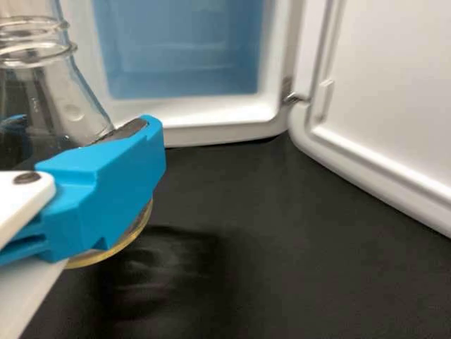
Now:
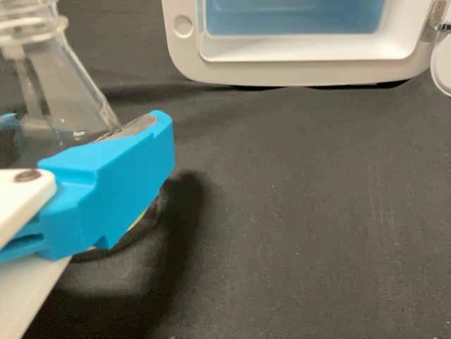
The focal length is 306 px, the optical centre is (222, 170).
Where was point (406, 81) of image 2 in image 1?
[273, 138]
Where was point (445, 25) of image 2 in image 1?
[291, 98]
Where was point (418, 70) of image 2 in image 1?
[283, 129]
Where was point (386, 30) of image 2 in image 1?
[262, 92]
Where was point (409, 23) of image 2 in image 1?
[271, 92]
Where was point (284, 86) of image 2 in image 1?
[177, 147]
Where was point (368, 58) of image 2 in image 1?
[241, 121]
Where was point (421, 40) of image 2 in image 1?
[279, 107]
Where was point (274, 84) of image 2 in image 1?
[168, 146]
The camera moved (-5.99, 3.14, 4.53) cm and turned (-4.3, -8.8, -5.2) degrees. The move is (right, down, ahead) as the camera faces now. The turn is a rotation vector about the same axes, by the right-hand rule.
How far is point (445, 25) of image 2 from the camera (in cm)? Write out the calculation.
Match in image 1: (291, 98)
Lens distortion: small
Without the rotation = (291, 98) rotated by (4.3, 8.8, 5.2) degrees = (353, 78)
Parallax in x = 353 - 445 = -92 px
Pixels from centre = 353 - 222 = 131 px
Depth = (focal length * move right - pixels from centre * move ahead) / parallax = (306 * (-5.99) - 131 * 4.53) / (-92) = (-1832.94 - 593.43) / (-92) = -2426.37 / (-92) = 26.4 cm
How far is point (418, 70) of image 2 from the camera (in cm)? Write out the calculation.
Match in image 1: (283, 129)
Lens distortion: small
Without the rotation = (283, 129) rotated by (4.3, 8.8, 5.2) degrees = (340, 111)
Parallax in x = 340 - 418 = -78 px
Pixels from centre = 340 - 222 = 118 px
Depth = (focal length * move right - pixels from centre * move ahead) / parallax = (306 * (-5.99) - 118 * 4.53) / (-78) = (-1832.94 - 534.54) / (-78) = -2367.48 / (-78) = 30.4 cm
